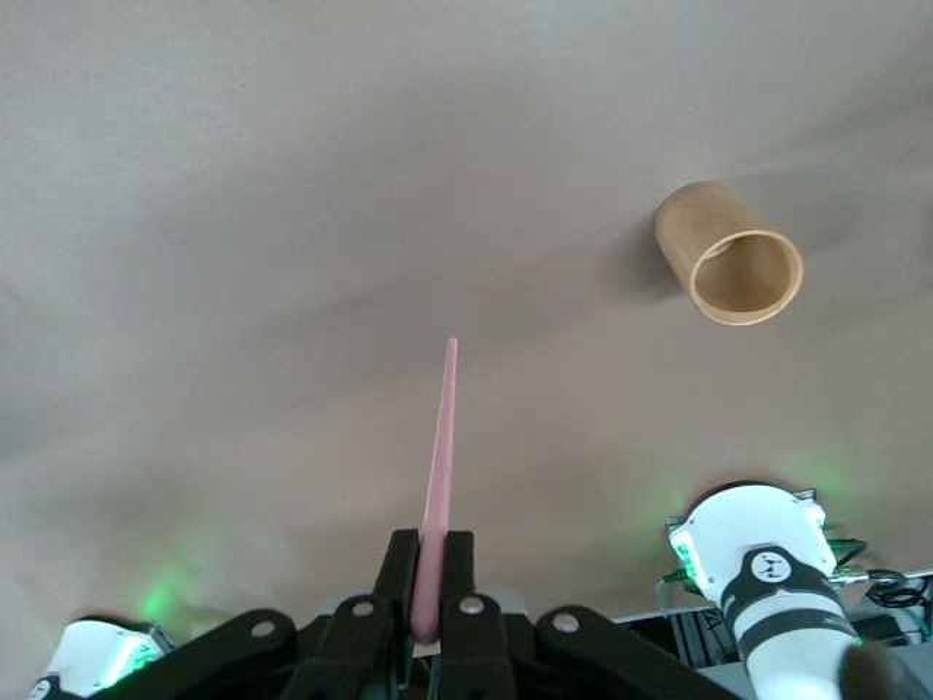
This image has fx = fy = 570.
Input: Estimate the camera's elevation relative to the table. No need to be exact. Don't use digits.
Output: fifty-two centimetres
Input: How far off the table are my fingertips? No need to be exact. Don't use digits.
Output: forty-two centimetres
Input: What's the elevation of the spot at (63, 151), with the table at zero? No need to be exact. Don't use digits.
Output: zero centimetres
